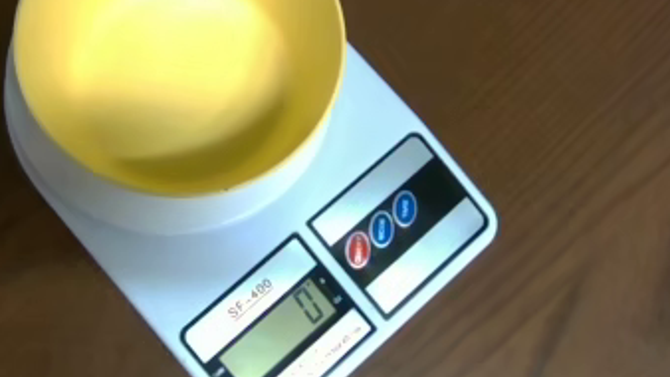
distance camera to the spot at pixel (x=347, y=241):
28.8 centimeters
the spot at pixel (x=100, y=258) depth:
26.1 centimeters
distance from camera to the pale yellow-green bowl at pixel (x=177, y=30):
27.4 centimeters
